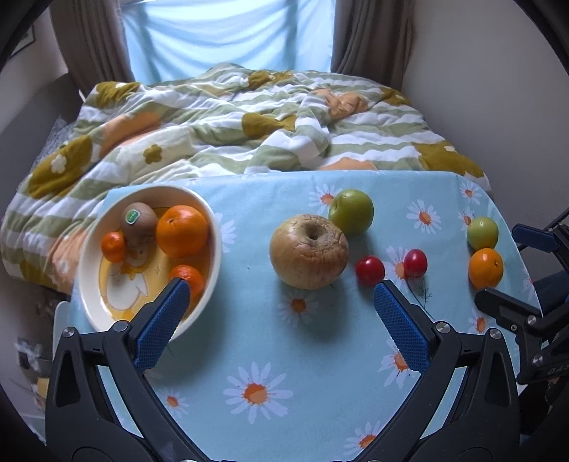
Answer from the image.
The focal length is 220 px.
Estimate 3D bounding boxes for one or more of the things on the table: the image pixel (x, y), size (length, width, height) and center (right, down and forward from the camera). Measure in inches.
1. yellow onion: [307, 251]; [2.5, 2.5, 2.5]; [0.8, 1.1, 8.1] in
2. red cherry tomato: [415, 263]; [1.2, 1.0, 1.0]; [5.8, 1.6, 8.7] in

